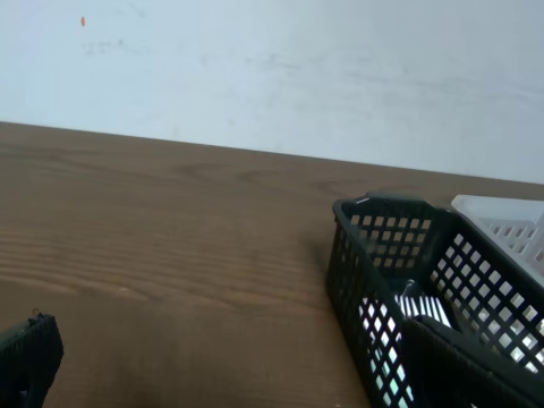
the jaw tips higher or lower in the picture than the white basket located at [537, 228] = lower
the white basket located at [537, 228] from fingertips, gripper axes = 32.3 cm to the right, 11.6 cm down, 25.9 cm forward
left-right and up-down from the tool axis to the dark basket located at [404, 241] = 17.2 cm to the right, 11.7 cm down
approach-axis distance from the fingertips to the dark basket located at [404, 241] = 23.4 cm
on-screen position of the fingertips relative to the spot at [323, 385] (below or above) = above
